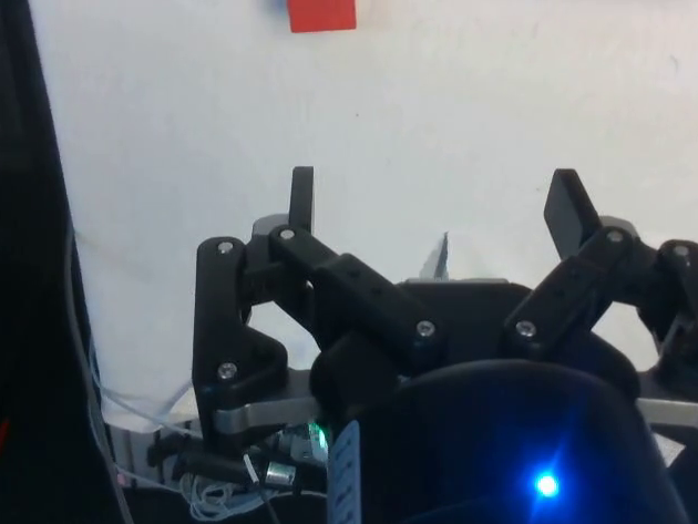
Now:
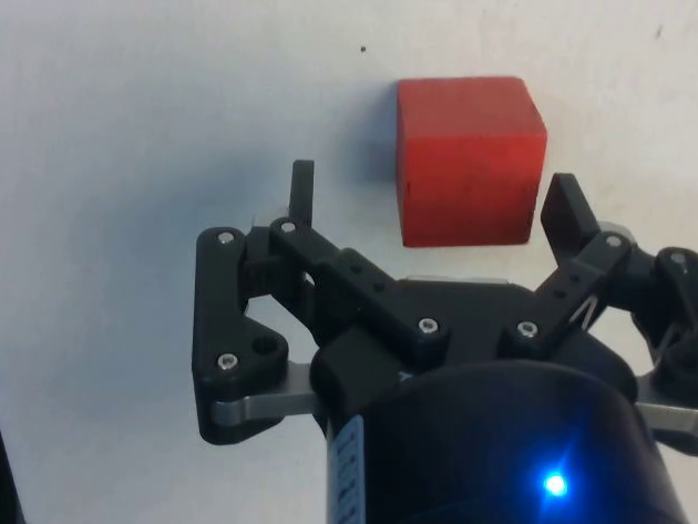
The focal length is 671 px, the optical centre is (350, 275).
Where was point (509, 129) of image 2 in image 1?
out of view
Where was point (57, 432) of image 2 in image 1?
[104, 197]
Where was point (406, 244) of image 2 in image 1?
[293, 30]
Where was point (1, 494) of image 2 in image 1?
[67, 250]
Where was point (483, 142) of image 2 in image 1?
out of view
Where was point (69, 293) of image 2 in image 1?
[111, 89]
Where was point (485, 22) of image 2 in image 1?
out of view
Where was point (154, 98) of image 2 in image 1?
out of view
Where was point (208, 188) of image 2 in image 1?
[189, 15]
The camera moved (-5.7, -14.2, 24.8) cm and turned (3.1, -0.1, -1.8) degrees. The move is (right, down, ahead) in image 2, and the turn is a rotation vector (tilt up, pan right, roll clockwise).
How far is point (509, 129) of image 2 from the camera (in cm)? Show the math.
Same point in image 1: out of view, so can't triangulate
Estimated depth: about 23.2 cm
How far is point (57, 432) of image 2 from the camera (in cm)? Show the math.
Same point in image 1: (104, 197)
Lens distortion: small
Corrected for the turn = (104, 197) rotated by (-3.1, 0.1, 1.8) degrees = (109, 226)
Parallax in y = 226 - 432 = -206 px
Pixels from centre = 226 - 275 = -49 px
Depth = (focal length * move down - pixels from centre * move ahead) / parallax = (671 * (-14.2) - (-49) * 24.8) / (-206) = (-9528.2 - (-1215.2)) / (-206) = -8313 / (-206) = 40.4 cm
